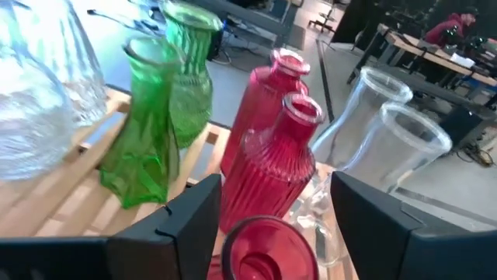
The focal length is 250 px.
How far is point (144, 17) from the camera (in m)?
3.048
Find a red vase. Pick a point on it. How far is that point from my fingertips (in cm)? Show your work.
Where the fingertips would meet: pixel (277, 183), depth ≈ 10.9 cm
Red vase: pixel (264, 249), depth ≈ 11.1 cm
Ahead = object depth - fingertip depth = 11.1 - 10.9 = 0.2 cm
Right of the fingertips ≈ -0.6 cm
Down from the fingertips ≈ 3.0 cm
Total distance = √(ahead² + right² + down²) = √(0.2² + (-0.6)² + 3.0²) = 3.1 cm
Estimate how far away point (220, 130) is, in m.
0.319
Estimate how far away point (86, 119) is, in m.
0.250
